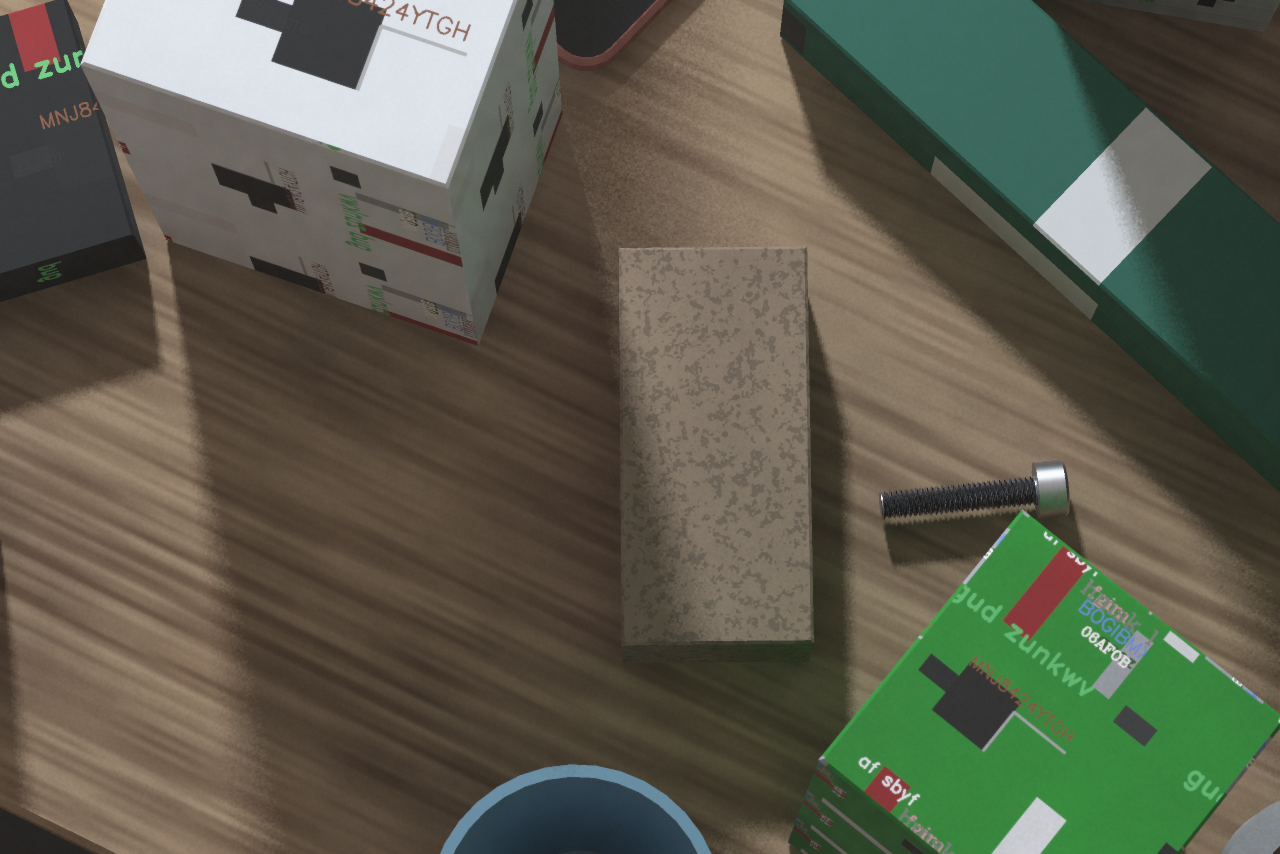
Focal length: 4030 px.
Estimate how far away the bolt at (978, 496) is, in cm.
106.1
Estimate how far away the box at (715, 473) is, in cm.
105.1
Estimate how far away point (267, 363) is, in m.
1.079
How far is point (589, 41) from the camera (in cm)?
108.7
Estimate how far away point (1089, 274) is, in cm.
104.7
